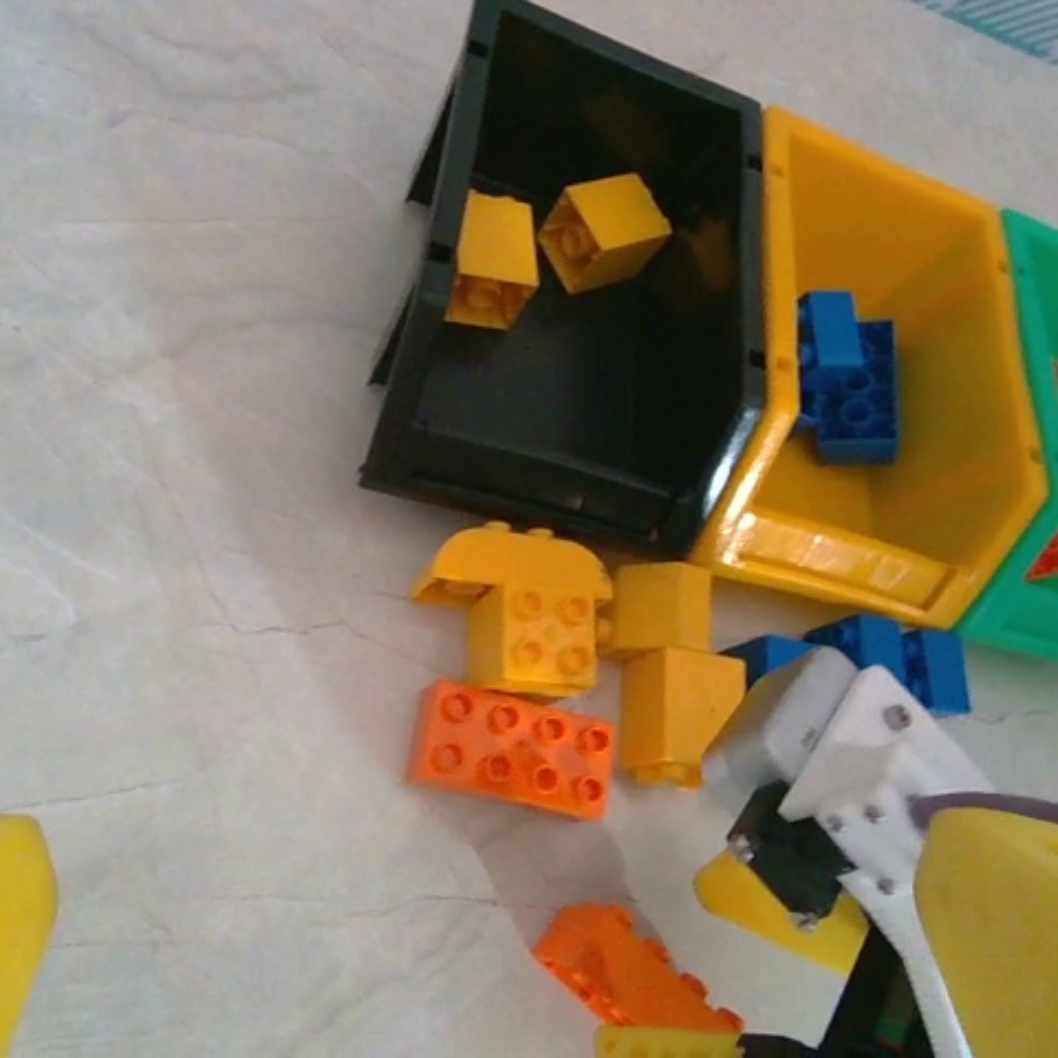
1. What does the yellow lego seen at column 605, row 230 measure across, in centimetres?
5
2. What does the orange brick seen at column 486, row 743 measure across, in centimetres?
3
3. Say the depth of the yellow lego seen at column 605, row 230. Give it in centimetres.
35
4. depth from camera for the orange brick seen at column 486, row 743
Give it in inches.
11
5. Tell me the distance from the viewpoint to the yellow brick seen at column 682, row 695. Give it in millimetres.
290
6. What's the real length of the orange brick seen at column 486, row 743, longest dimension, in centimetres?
6
